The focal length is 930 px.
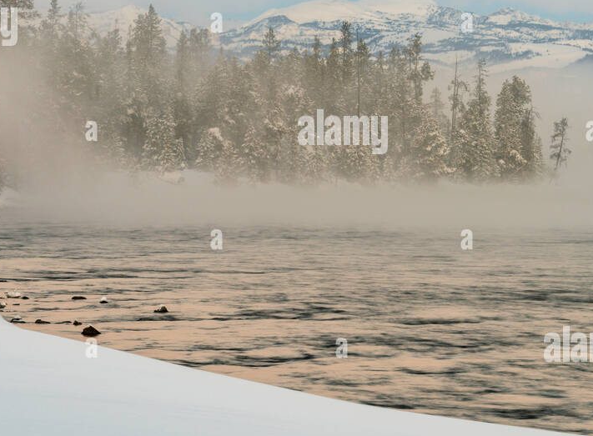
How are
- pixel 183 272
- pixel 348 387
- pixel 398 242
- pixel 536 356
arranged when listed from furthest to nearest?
pixel 398 242, pixel 183 272, pixel 536 356, pixel 348 387

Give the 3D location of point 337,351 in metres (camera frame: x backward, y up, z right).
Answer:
(-18.20, -2.59, 0.80)

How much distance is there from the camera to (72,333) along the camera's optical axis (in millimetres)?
19589

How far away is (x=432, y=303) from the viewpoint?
2548cm

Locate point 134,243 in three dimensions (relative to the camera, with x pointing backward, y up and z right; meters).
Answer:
(-46.99, -1.27, -8.06)

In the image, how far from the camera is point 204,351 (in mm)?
18077

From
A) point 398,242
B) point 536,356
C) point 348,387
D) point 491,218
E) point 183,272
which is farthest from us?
point 491,218

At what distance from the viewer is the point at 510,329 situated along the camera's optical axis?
2110 cm

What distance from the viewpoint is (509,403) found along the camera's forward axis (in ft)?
45.7

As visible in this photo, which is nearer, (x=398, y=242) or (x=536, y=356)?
(x=536, y=356)

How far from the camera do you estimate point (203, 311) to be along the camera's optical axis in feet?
77.9

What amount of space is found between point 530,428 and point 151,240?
39.1 meters

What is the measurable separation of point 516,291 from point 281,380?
48.1ft

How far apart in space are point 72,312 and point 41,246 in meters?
23.3

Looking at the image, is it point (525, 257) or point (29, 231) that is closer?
point (525, 257)

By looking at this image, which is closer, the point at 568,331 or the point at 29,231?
the point at 568,331

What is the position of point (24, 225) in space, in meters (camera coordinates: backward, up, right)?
(-62.90, -0.47, -18.05)

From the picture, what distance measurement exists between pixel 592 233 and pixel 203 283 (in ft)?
110

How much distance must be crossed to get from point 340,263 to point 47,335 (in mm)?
22142

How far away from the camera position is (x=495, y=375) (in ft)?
52.5

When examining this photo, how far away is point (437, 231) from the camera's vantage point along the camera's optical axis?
57720mm

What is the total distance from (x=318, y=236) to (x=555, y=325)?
32.0 m

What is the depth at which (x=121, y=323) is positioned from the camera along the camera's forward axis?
21358mm
